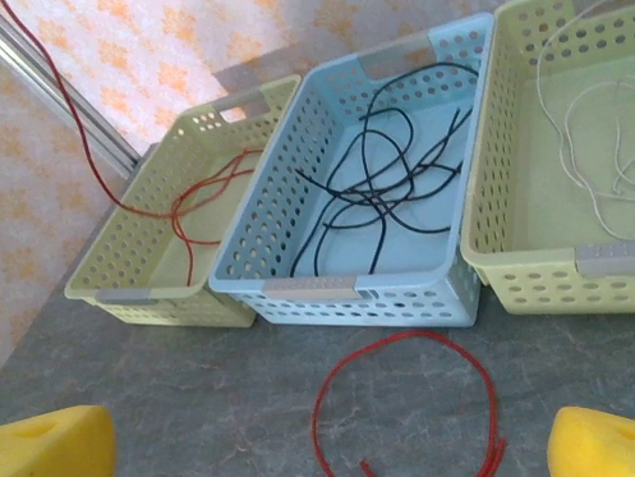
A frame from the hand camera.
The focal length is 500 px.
The lateral move that lines the hand up with the light blue perforated basket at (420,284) is 5.4 centimetres right.
